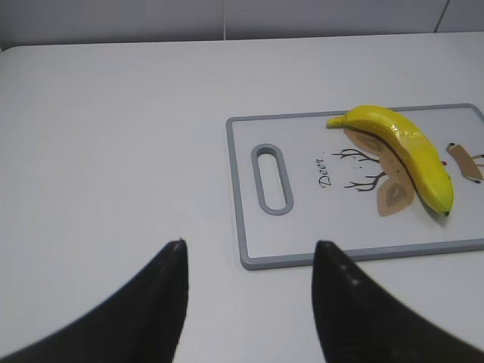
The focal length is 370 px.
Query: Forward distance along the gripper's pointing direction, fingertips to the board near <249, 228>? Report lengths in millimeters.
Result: Around 260 mm
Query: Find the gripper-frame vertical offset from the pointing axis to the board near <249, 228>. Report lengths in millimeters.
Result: Down by 130 mm
